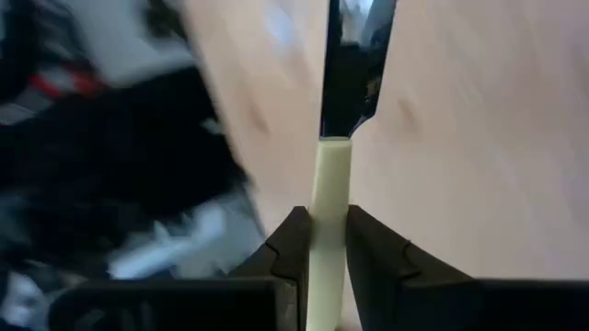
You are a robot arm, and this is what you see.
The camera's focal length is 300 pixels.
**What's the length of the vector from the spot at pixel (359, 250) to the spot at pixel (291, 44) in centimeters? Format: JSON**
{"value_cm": 20.1}

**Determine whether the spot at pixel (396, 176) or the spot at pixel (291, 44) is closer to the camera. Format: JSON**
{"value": "spot at pixel (396, 176)"}

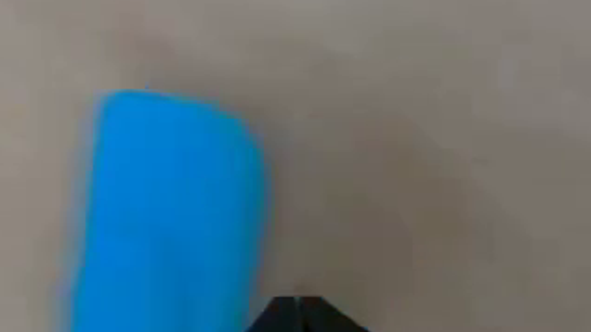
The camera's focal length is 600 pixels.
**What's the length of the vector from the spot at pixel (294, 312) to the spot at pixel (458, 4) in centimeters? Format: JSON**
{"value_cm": 7.5}

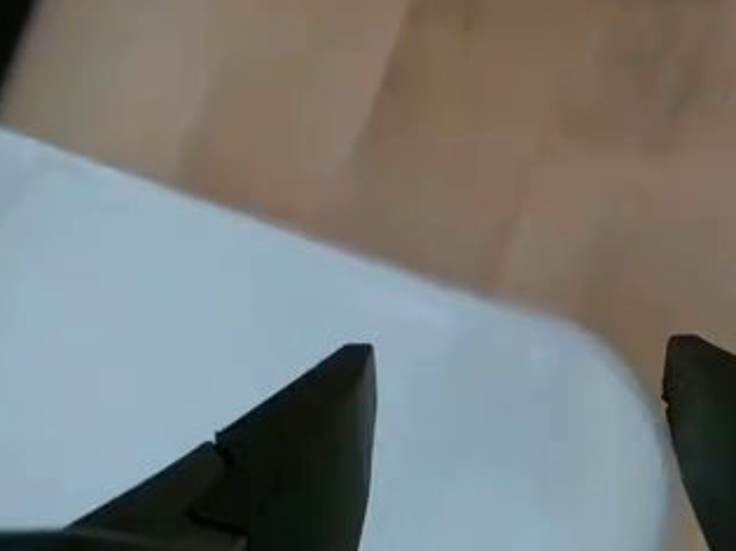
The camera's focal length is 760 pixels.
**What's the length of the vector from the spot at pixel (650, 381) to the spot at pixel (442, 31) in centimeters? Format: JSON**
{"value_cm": 10.5}

